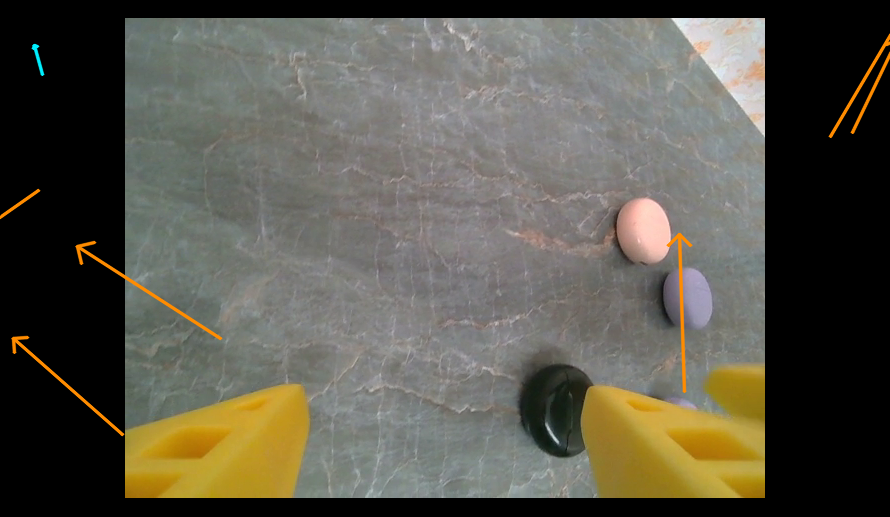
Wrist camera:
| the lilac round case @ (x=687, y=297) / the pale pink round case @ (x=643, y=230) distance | 0.070 meters |
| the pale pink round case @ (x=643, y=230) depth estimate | 0.276 meters |
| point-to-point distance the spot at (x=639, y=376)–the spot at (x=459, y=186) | 0.193 meters |
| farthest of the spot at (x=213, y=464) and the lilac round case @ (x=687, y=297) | the lilac round case @ (x=687, y=297) |
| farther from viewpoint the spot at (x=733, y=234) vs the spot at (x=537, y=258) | the spot at (x=733, y=234) |
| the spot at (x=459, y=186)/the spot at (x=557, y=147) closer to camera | the spot at (x=459, y=186) |
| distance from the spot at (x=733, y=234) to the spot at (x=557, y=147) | 0.270 meters |
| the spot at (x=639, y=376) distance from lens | 0.281 meters |
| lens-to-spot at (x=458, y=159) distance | 0.218 meters |
